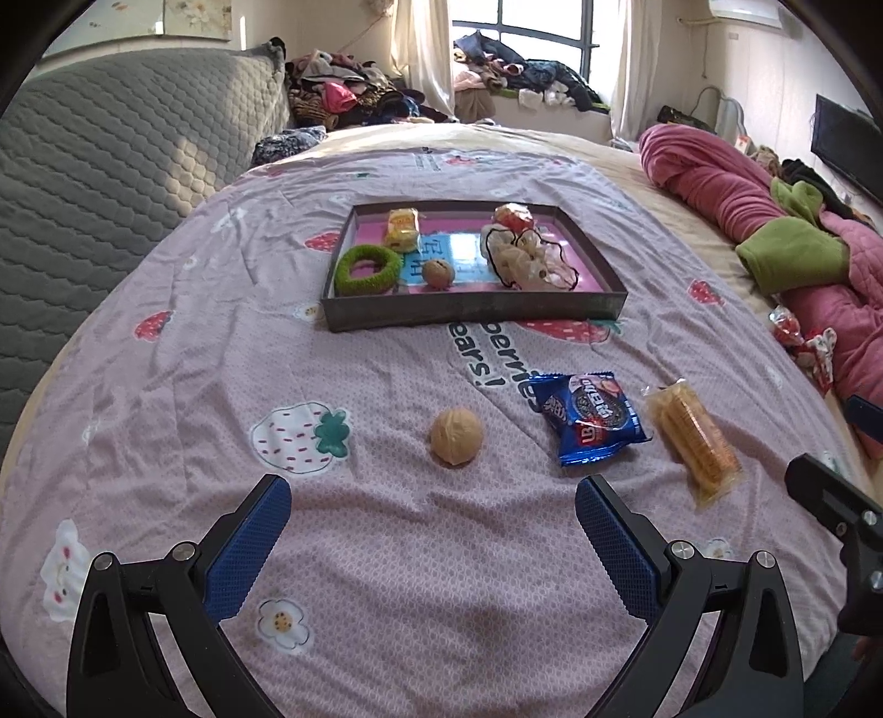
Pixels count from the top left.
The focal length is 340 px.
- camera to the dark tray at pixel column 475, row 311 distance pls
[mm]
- roughly 308 mm
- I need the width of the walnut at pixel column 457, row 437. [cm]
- roughly 3 cm
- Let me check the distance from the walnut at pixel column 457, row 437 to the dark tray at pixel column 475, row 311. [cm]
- roughly 14 cm
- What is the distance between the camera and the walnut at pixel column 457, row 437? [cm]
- roughly 20 cm
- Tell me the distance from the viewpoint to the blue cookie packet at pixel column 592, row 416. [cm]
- roughly 20 cm
